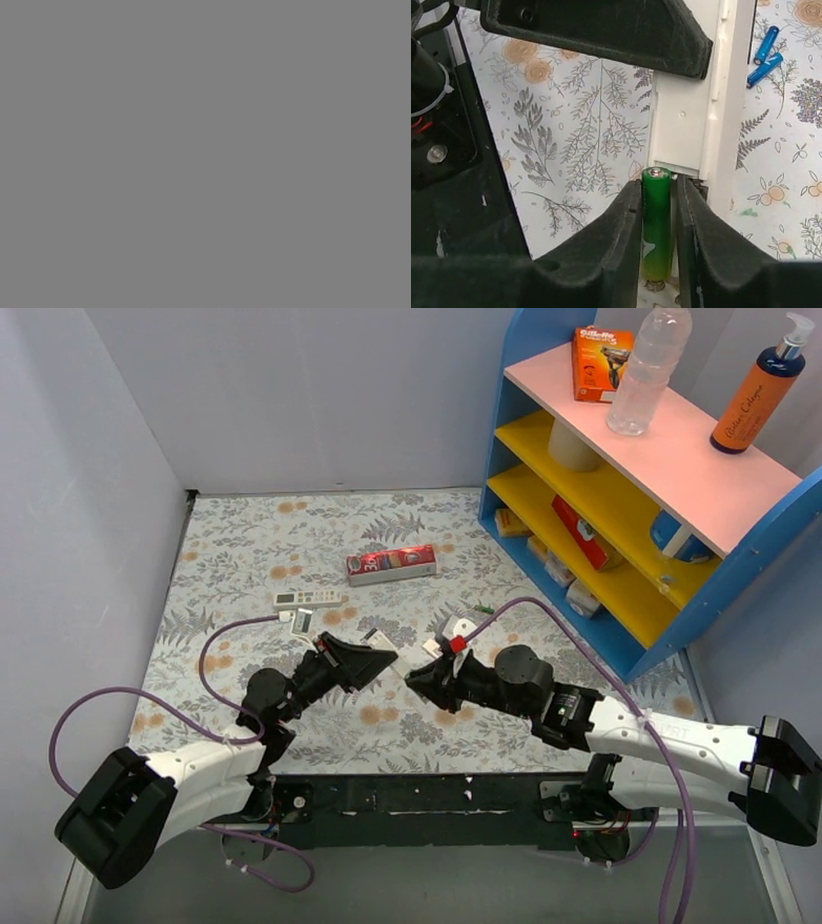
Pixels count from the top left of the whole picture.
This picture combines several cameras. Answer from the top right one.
How far are the green battery seen at (655, 232) and the remote control seen at (690, 117) from each other? (Unit: inches) Reply in plain English.
Answer: The green battery seen at (655, 232) and the remote control seen at (690, 117) sit about 1.7 in from each other.
i need the depth for the green battery seen at (655, 232)
(Unit: inches) Reply in plain English.
Answer: The range from the camera to the green battery seen at (655, 232) is 5.8 in.
Looking at this photo, what's the depth of the remote control seen at (690, 117)? (Unit: inches) Reply in plain English.
Answer: The scene depth at the remote control seen at (690, 117) is 5.4 in.
Point (460, 23) and point (669, 31): which one is nearer to the camera? Reply in plain English.
Answer: In the depth comparison of point (460, 23) and point (669, 31), the closer one is point (669, 31).
How far is point (456, 0) from me, looking through this camera? (Unit: inches) Reply in plain English.
Answer: The z-distance from the camera to point (456, 0) is 6.1 in.
How far are point (678, 133) and point (669, 31) from each other? (Unit: inches) Reply in plain English.
Answer: Point (678, 133) and point (669, 31) are 1.3 in apart.
Could you estimate how far point (678, 133) is from the camera? (Unit: inches) Reply in plain English.
Answer: The z-distance from the camera to point (678, 133) is 5.6 in.
Could you estimate how far point (673, 158) is from the camera? (Unit: inches) Reply in plain English.
Answer: The camera sees point (673, 158) at a depth of 5.7 in.
